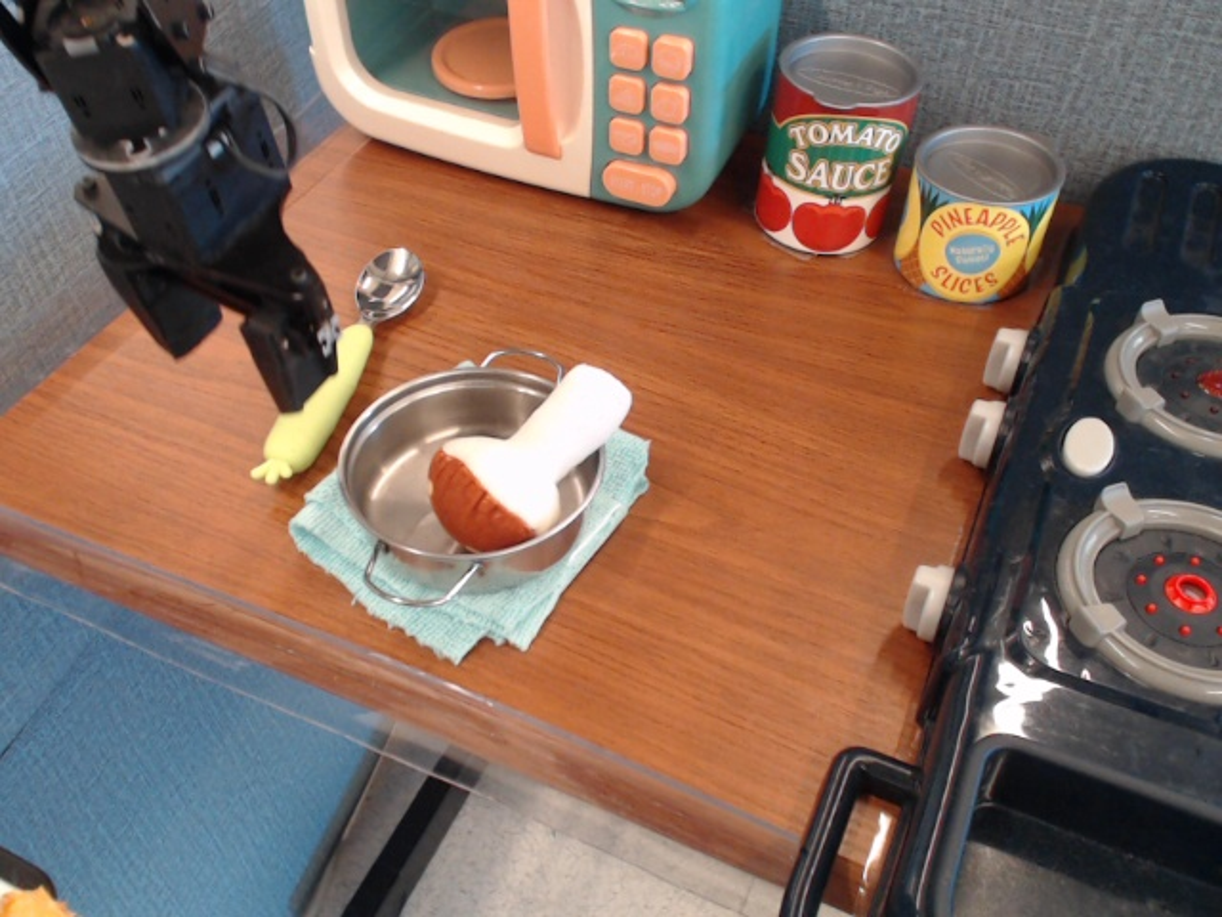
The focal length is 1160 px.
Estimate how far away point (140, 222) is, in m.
0.369
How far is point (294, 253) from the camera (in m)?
0.372
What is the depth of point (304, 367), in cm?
41.0
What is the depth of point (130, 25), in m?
0.314
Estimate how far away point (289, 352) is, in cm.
38.4
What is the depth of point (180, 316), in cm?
43.0
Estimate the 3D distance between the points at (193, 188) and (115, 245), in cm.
6.3
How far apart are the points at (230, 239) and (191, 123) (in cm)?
4.5
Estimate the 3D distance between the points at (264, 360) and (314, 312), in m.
0.028
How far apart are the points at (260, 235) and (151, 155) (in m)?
0.049
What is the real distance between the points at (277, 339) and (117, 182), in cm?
6.6
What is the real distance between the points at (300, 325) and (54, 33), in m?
0.108
